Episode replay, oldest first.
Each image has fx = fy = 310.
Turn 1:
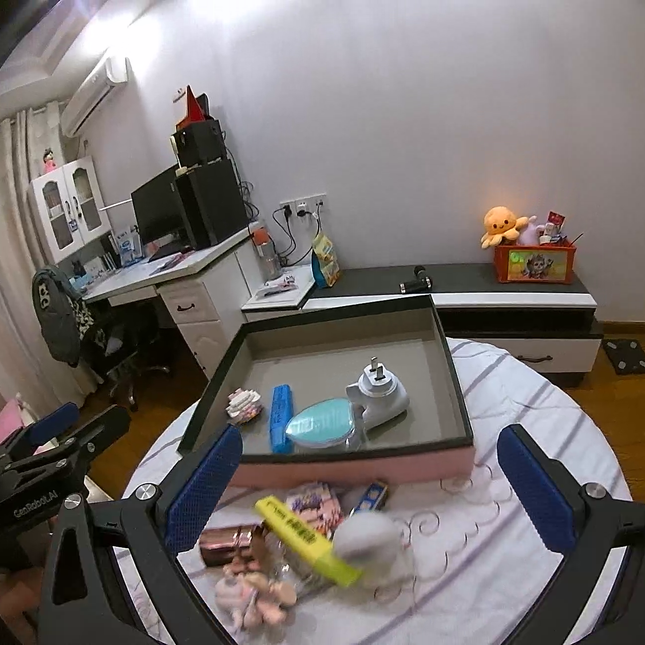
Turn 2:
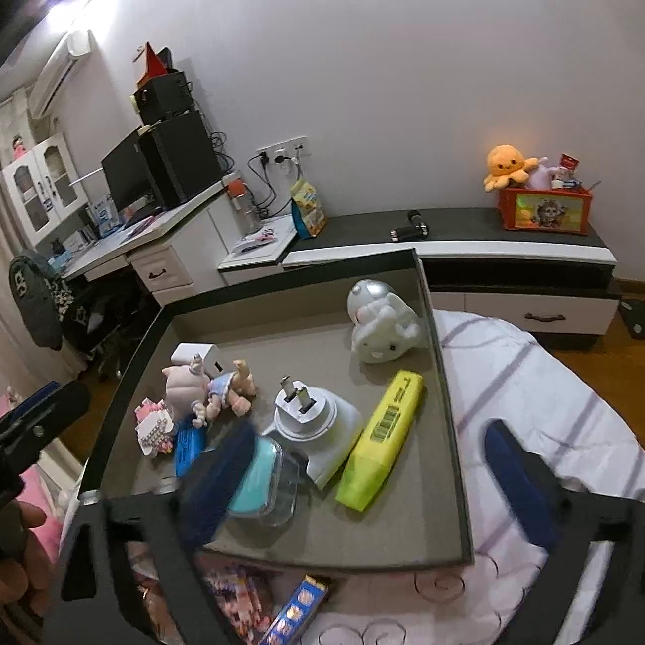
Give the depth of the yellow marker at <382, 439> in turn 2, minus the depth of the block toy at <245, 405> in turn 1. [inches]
-5.9in
